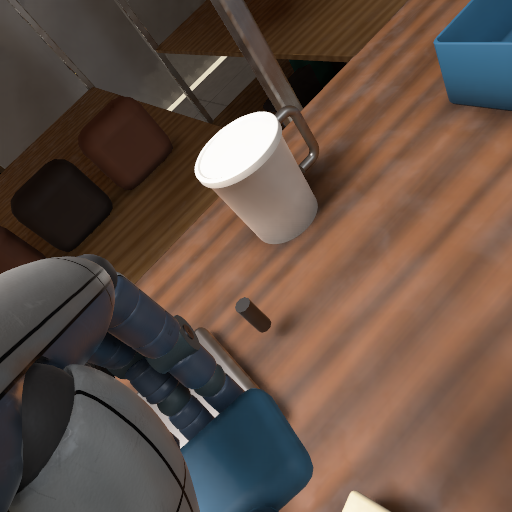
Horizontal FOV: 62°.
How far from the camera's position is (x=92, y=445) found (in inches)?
2.86

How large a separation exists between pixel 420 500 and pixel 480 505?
3.6 cm

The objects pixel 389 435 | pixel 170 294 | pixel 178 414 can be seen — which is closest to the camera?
pixel 178 414

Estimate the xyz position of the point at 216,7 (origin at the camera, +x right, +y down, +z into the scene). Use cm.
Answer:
(-6.0, -37.4, 64.2)

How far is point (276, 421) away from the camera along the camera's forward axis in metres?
0.16

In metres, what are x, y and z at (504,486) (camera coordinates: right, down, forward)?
(0.154, 0.143, 0.265)

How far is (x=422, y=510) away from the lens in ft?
0.92

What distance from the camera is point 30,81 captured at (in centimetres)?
276.8

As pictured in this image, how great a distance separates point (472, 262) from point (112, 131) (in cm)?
101.8

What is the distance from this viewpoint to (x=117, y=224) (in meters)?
1.16

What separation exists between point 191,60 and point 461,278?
3350mm

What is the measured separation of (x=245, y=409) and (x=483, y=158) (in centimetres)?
38.0

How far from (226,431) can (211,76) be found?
11.152ft

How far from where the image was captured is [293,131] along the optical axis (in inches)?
24.99

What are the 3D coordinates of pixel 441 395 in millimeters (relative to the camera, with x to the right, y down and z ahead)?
(137, 103, 315)

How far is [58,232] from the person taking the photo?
3.806 ft

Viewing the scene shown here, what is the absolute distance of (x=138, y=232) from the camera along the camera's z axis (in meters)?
1.08

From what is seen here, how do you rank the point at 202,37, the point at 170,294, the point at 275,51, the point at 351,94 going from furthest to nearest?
the point at 202,37 > the point at 275,51 > the point at 351,94 > the point at 170,294

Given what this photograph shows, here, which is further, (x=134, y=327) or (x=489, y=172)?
(x=489, y=172)

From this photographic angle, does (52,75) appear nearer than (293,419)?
No

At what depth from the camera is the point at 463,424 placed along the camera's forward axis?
296mm

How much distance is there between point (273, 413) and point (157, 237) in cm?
89.3

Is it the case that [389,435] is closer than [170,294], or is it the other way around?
[389,435]
